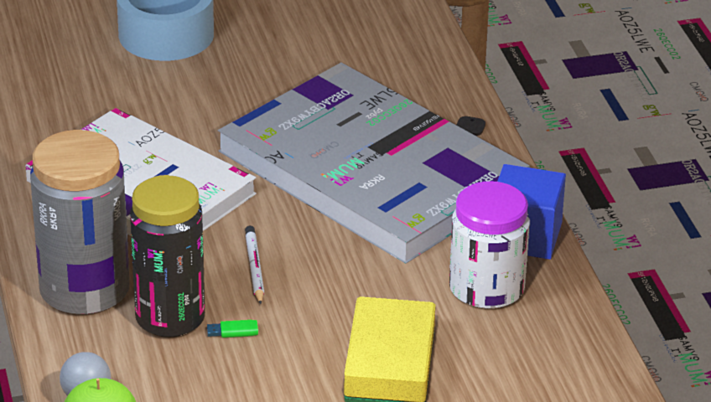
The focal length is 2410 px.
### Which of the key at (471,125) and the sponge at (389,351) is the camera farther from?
The key

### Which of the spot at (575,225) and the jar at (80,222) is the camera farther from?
The spot at (575,225)

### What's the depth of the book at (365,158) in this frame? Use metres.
Approx. 2.27 meters

